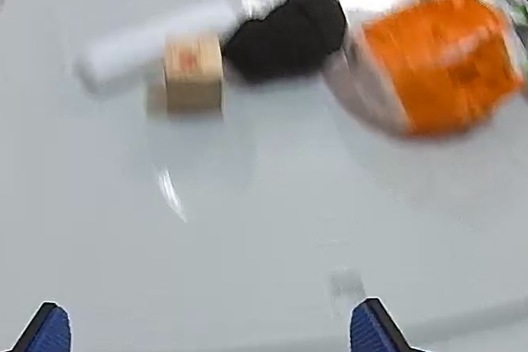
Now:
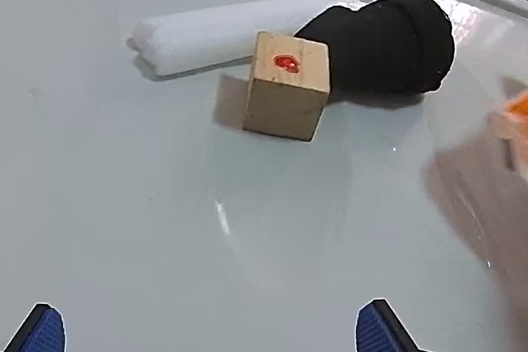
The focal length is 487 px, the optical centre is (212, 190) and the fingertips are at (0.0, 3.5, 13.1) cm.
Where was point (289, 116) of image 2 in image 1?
[200, 100]
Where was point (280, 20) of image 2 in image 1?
[187, 28]
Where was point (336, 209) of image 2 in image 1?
[250, 161]
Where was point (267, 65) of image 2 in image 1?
[173, 65]
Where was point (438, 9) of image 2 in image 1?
out of view
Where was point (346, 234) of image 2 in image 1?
[260, 177]
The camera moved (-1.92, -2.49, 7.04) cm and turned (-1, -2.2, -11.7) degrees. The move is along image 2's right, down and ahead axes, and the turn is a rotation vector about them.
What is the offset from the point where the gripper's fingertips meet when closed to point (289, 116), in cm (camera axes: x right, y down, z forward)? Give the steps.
Same point in image 1: (200, 100)
Lens distortion: small
Corrected for the turn = (200, 100) rotated by (1, 2.2, 11.7) degrees = (238, 93)
Parallax in x = 238 - 289 = -51 px
Pixels from centre = 238 - 212 = 26 px
Depth = (focal length * move right - pixels from centre * move ahead) / parallax = (487 * (-1.92) - 26 * 7.04) / (-51) = (-935.04 - 183.04) / (-51) = -1118.08 / (-51) = 21.9 cm
Right of the camera = (x - centre x) * depth / focal length = (289 - 212) * 21.9 / 487 = 3.5 cm
Down from the camera = (y - centre y) * depth / focal length = (116 - 190) * 21.9 / 487 = -3.3 cm
Offset = (right, down, depth) - fingertips = (3.5, -3.3, 21.9) - (0.0, 3.5, 13.1) = (3.5, -6.8, 8.8) cm
If I closed now, would that point be between the fingertips? no
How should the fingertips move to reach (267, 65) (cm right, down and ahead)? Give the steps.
Same point in image 1: (173, 65)
Lens distortion: small
Corrected for the turn = (173, 65) rotated by (1, 2.2, 11.7) degrees = (219, 53)
Parallax in x = 219 - 267 = -48 px
Pixels from centre = 219 - 212 = 7 px
Depth = (focal length * move right - pixels from centre * move ahead) / parallax = (487 * (-1.92) - 7 * 7.04) / (-48) = (-935.04 - 49.28) / (-48) = -984.32 / (-48) = 20.5 cm
Right of the camera = (x - centre x) * depth / focal length = (267 - 212) * 20.5 / 487 = 2.3 cm
Down from the camera = (y - centre y) * depth / focal length = (65 - 190) * 20.5 / 487 = -5.3 cm
Offset = (right, down, depth) - fingertips = (2.3, -5.3, 20.5) - (0.0, 3.5, 13.1) = (2.3, -8.8, 7.4) cm
If I closed now, would that point be between the fingertips? no
